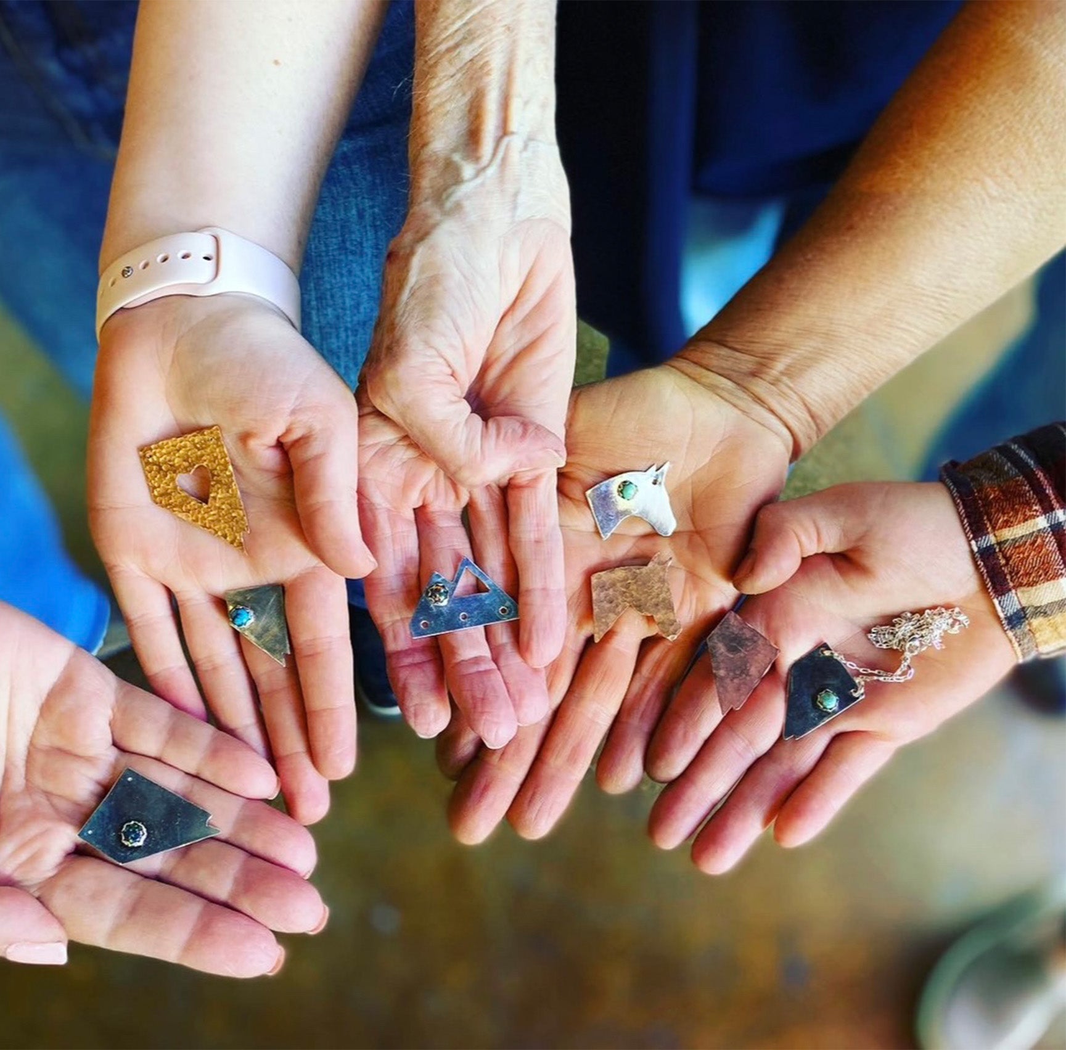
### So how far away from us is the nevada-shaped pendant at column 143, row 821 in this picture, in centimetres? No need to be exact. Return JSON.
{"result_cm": 47}

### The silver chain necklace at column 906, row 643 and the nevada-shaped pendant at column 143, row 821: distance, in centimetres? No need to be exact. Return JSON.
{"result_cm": 26}

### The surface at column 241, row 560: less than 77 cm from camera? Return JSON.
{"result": true}

